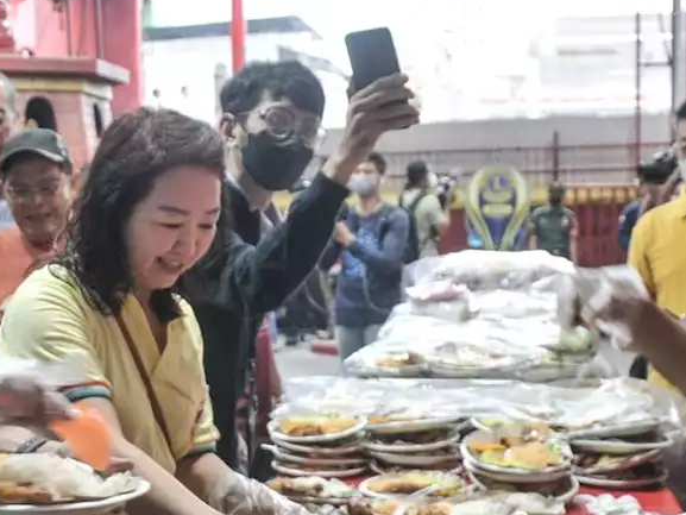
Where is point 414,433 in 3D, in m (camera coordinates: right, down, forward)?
(0.21, 0.53, 3.13)

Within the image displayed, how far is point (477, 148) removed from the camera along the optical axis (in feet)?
59.3

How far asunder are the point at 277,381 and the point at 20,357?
2.43 meters

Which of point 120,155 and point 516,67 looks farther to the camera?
point 516,67

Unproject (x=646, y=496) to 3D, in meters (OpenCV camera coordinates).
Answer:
(0.78, 0.63, 2.78)

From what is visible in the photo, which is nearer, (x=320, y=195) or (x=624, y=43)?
(x=320, y=195)

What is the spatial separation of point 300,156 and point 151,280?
112 centimetres

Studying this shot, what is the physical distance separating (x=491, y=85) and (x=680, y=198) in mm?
18806

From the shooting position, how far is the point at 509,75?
74.7 feet

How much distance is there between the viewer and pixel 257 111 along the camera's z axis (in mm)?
2918

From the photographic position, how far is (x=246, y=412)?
109 inches

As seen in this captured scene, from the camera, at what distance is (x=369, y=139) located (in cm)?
239

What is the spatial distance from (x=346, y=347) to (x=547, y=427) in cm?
373

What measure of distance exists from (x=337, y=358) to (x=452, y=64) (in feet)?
41.3

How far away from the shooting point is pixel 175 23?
15082 mm

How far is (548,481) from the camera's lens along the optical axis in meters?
2.63

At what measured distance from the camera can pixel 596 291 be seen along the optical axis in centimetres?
190

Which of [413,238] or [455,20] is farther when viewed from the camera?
[455,20]

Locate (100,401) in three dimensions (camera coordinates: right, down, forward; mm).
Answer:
(-399, 237, 1652)

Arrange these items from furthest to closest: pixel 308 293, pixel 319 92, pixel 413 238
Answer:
pixel 308 293, pixel 413 238, pixel 319 92

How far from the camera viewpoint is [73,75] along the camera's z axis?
6854mm

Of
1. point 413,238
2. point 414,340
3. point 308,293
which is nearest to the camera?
point 414,340

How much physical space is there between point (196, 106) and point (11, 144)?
11365mm
